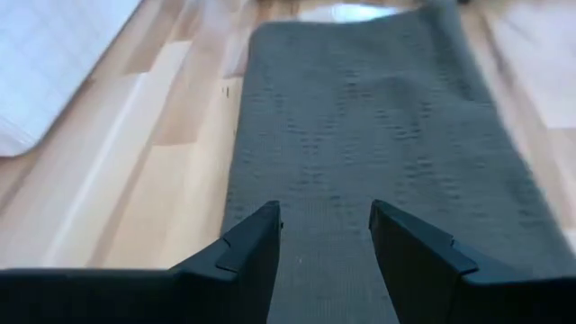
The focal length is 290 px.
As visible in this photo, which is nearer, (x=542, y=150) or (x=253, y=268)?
(x=253, y=268)

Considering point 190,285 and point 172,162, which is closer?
point 190,285

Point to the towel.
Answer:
(361, 135)

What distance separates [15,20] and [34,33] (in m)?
0.018

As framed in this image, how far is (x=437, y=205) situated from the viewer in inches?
7.51

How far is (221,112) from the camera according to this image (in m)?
0.276

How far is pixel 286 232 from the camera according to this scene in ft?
0.650

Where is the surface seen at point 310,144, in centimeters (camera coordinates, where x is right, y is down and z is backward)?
(1.6, -1.6, -23.7)

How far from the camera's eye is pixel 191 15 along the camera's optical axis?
0.396 m

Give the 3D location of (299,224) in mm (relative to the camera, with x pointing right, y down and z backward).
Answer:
(6, 41, -200)

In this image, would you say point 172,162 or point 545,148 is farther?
point 172,162

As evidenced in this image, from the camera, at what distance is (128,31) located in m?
0.398

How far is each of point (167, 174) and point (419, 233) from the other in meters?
0.217

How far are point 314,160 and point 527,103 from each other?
0.566ft

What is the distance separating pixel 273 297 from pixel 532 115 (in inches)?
9.06

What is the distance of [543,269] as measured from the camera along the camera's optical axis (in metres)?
0.160

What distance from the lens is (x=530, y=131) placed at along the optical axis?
0.210 m

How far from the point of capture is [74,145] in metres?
0.283
